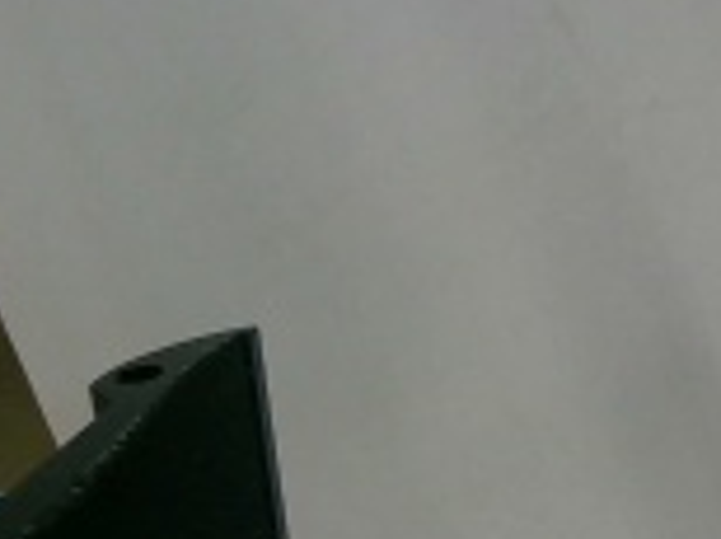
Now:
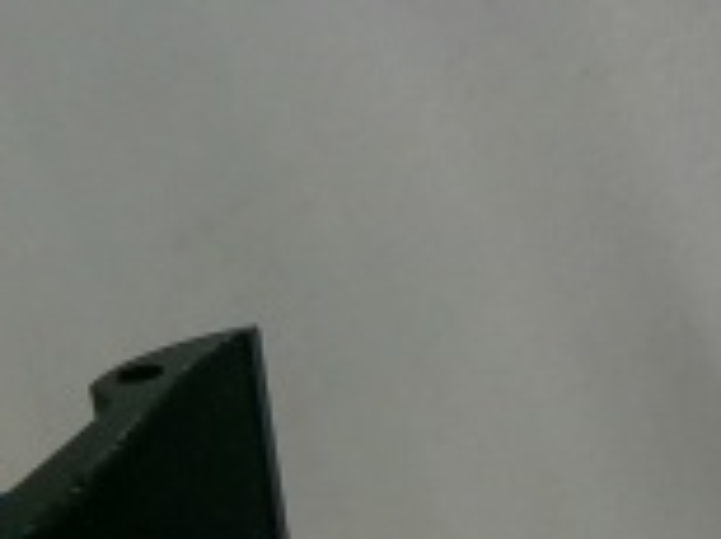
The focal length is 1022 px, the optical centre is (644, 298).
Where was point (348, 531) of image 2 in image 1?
[408, 524]
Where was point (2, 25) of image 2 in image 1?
[102, 24]
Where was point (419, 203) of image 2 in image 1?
[490, 218]
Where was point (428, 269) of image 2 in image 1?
[496, 281]
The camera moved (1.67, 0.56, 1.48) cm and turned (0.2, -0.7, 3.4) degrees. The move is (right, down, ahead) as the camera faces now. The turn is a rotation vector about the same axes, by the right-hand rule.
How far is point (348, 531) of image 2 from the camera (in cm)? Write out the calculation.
In image 1: (408, 524)
Lens distortion: small
Without the rotation = (408, 524) rotated by (-0.2, 0.7, -3.4) degrees = (435, 540)
Parallax in x = 435 - 348 = 87 px
Pixels from centre = 435 - 644 = -209 px
Depth = (focal length * move right - pixels from centre * move ahead) / parallax = (1022 * 1.67 - (-209) * 1.48) / 87 = (1706.74 - (-309.32)) / 87 = 2016.06 / 87 = 23.2 cm
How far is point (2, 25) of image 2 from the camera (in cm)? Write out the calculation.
In image 1: (102, 24)
Lens distortion: too large to triangulate
Depth by eye ~ 24.2 cm
